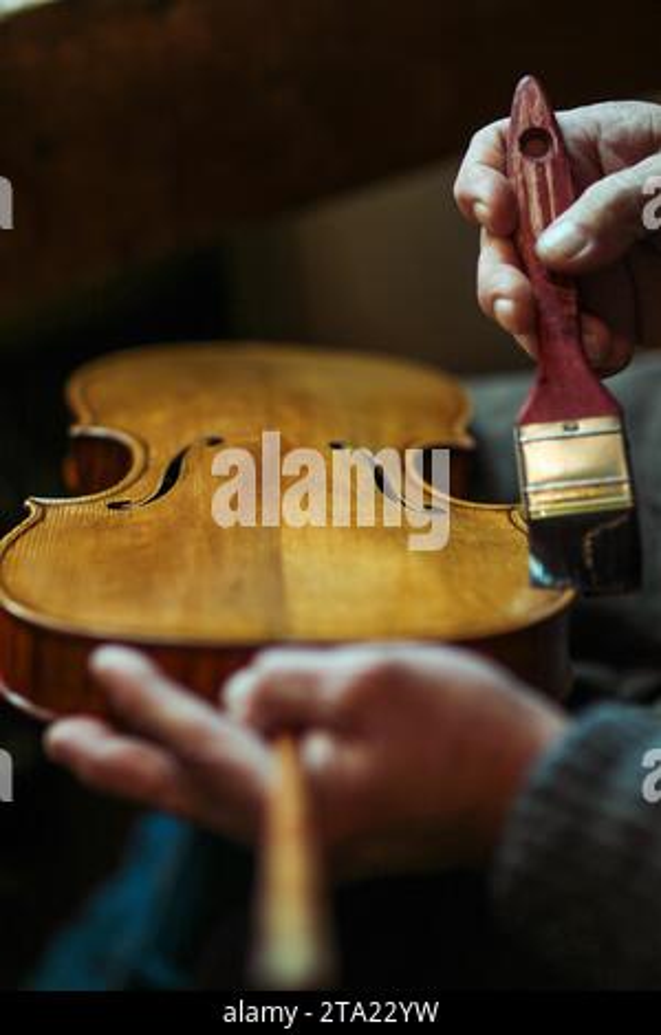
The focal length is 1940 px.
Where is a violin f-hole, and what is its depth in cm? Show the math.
Position in the image: (166, 478)
Endpoints: (109, 509), (219, 437)
Span in pixels = √((219 − 109)² + (509 − 437)²) = 131 px
True span ≈ 5.5 cm
Depth = focal length × true span ÷ span in pixels = 1940 × 5.5 ÷ 131 = 81.5 cm
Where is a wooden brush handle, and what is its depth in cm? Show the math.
Position in the image: (551, 291)
Endpoints: (529, 75), (569, 419)
Span in pixels = √((569 − 529)² + (419 − 75)²) = 346 px
True span ≈ 12.5 cm
Depth = focal length × true span ÷ span in pixels = 1940 × 12.5 ÷ 346 = 70.1 cm
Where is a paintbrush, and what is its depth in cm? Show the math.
Position in the image: (565, 395)
Endpoints: (525, 78), (591, 593)
Span in pixels = √((591 − 525)² + (593 − 78)²) = 519 px
True span ≈ 17.4 cm
Depth = focal length × true span ÷ span in pixels = 1940 × 17.4 ÷ 519 = 65.0 cm
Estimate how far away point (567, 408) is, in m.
0.660
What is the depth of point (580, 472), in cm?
64.0
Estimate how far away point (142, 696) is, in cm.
57.3
